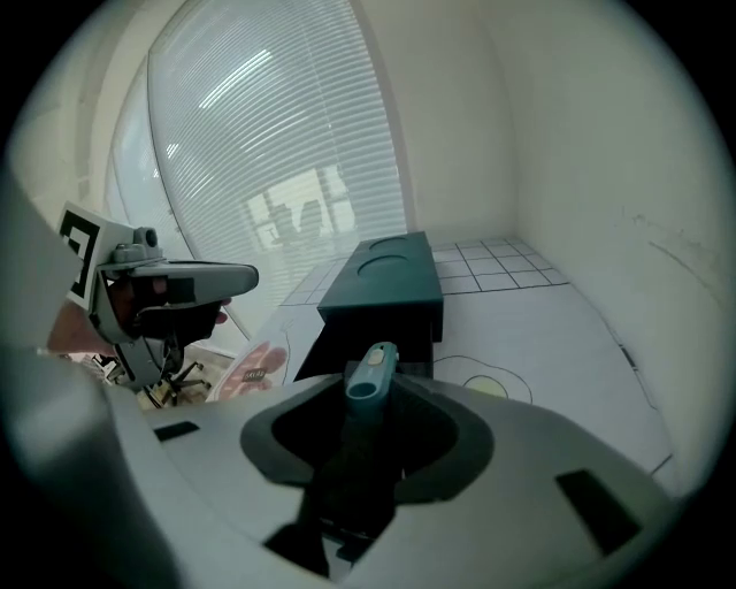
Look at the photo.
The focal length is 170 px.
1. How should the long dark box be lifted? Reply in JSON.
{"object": "long dark box", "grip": "hold firmly by opposite long sides", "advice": "keep it level and lift slowly"}
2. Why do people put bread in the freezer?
To keep it fresh longer
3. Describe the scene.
A wide-angle view looks over a gripper at a white work surface printed with grid lines and pictures. A long dark box sits on the surface, with a window covered by blinds behind it. On the left, a hand holds another gripper device with a black-and-white marker on it.
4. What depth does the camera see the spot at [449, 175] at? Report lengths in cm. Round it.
34
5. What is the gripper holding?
It appears to be holding a small blue-green handle-like object with a pale button and a hole at its end.
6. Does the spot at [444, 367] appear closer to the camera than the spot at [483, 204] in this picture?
Yep
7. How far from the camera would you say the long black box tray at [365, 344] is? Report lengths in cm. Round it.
22
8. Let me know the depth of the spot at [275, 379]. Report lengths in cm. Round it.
21
